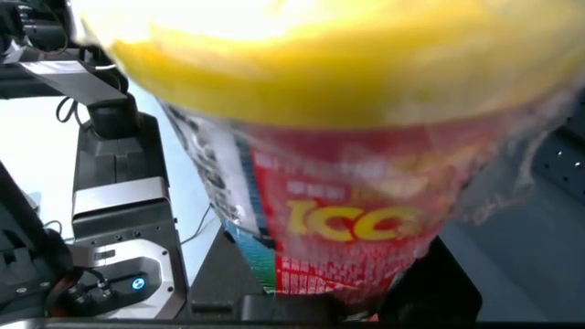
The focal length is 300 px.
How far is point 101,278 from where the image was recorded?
0.377 m

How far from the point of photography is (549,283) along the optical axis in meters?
0.289

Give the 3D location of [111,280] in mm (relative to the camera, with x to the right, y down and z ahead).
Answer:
(-241, 153, 400)

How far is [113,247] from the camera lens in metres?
0.427

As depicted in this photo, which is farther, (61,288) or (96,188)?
(96,188)

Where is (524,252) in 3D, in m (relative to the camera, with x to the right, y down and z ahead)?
(0.243, 0.091, 0.311)

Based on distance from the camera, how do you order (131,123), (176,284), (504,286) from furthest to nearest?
1. (131,123)
2. (176,284)
3. (504,286)

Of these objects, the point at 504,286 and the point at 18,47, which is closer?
the point at 504,286

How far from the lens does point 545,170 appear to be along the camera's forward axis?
15.34 inches

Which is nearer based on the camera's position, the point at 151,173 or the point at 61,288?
the point at 61,288

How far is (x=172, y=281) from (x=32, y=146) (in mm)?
1783

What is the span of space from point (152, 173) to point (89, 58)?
0.207 m

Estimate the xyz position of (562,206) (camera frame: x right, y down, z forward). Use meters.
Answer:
(0.326, 0.049, 0.358)

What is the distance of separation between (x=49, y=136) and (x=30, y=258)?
180.8 centimetres

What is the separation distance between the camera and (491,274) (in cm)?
29.3

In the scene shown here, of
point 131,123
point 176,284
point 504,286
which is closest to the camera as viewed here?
point 504,286

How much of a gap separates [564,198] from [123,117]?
67.4 centimetres

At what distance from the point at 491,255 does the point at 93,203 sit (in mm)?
538

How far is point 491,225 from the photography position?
0.333 metres

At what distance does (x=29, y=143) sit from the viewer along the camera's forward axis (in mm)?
1651

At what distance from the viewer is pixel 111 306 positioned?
0.380 m

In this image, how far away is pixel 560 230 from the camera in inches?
13.14

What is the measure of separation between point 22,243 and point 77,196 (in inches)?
8.06
